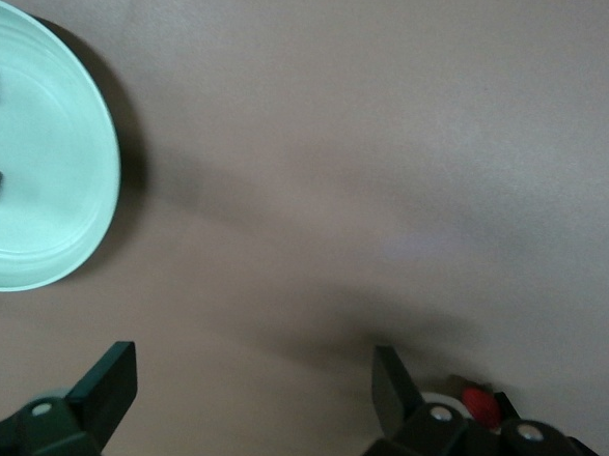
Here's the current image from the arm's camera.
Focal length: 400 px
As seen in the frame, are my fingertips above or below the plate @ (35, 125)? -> below
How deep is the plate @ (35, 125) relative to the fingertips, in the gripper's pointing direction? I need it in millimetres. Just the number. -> 122
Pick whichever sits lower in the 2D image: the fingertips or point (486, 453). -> point (486, 453)
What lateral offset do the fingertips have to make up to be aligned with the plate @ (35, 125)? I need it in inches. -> left: 6.3
